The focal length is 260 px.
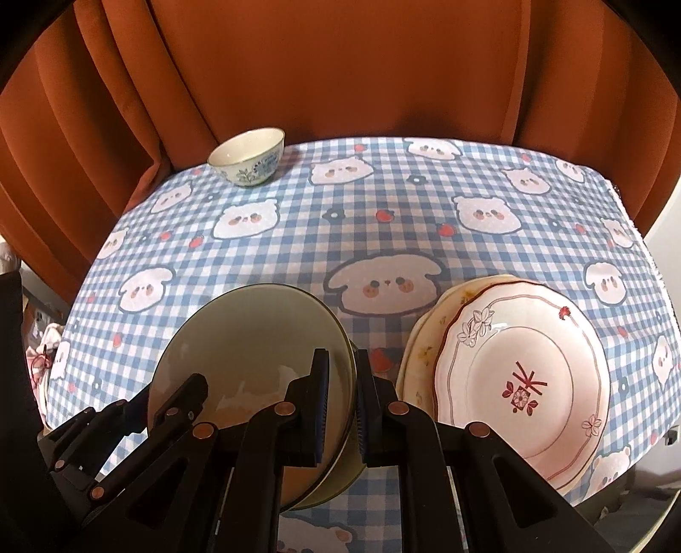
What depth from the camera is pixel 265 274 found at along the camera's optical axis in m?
0.287

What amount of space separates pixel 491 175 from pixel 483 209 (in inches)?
4.51

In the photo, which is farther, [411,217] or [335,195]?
[335,195]

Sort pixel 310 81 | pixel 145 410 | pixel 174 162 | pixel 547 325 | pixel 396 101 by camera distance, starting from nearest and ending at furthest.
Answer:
pixel 145 410 < pixel 547 325 < pixel 310 81 < pixel 396 101 < pixel 174 162

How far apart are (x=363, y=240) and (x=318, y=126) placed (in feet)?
0.948

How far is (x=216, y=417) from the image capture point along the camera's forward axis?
138 mm

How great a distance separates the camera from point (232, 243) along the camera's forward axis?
0.323 meters

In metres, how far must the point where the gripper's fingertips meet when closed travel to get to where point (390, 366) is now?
0.104

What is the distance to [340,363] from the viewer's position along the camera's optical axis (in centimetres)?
10.7

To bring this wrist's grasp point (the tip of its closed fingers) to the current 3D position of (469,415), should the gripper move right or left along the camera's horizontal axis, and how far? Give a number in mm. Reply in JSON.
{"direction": "right", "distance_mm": 94}

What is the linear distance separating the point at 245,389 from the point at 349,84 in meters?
0.464

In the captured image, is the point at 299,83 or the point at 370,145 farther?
the point at 370,145

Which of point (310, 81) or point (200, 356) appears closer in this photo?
point (200, 356)

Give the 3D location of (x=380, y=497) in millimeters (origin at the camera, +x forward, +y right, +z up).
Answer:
(159, 34, -164)

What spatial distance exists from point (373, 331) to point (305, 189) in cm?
24.4

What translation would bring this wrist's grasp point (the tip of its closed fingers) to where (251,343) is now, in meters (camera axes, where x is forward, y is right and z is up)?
(0.015, -0.052, 0.006)

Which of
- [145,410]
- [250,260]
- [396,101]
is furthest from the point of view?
[396,101]

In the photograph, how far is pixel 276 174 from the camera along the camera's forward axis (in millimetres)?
404

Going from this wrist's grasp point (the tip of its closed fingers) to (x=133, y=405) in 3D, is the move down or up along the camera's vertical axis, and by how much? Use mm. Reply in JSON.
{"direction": "down", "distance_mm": 29}

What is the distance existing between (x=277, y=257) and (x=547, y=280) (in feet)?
1.082

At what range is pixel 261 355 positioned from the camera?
0.145 metres

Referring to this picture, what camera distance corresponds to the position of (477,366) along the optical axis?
180mm

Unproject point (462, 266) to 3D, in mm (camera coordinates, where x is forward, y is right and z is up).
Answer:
(262, 135, 27)

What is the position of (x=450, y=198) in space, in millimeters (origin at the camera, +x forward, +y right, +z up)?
(331, 158, 133)

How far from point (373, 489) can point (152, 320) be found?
0.310 metres

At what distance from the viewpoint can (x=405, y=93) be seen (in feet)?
1.151

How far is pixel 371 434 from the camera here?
0.223 ft
